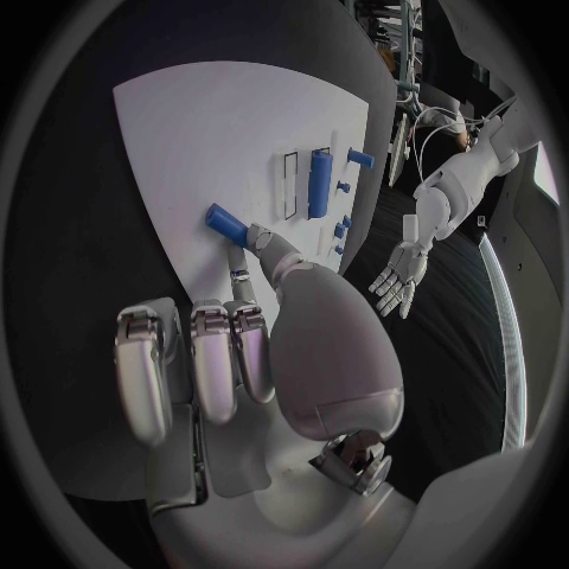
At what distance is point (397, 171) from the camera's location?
1.103 meters

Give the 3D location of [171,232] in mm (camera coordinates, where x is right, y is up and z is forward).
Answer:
(-79, 29, 97)

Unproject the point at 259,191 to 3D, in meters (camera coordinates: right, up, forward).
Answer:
(-0.020, 0.070, 0.142)

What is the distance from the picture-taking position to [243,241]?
0.134 meters

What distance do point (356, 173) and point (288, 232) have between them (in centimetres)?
22.9

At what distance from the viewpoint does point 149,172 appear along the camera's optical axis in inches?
2.75

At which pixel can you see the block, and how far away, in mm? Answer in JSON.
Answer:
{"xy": [318, 180], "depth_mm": 161}

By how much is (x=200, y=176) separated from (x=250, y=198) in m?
0.051

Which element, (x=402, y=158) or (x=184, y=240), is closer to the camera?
(x=184, y=240)

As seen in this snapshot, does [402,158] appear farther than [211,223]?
Yes

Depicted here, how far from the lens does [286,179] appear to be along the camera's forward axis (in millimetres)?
149

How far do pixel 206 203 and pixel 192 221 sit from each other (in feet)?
0.051

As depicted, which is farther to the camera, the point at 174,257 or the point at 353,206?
the point at 353,206

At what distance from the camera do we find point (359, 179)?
331 millimetres

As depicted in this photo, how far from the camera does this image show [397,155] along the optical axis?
966 mm

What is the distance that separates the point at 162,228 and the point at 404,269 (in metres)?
0.418

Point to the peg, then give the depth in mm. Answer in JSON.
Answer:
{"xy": [227, 224], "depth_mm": 118}

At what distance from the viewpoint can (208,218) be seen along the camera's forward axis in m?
0.110

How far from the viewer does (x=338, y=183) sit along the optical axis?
0.791 feet
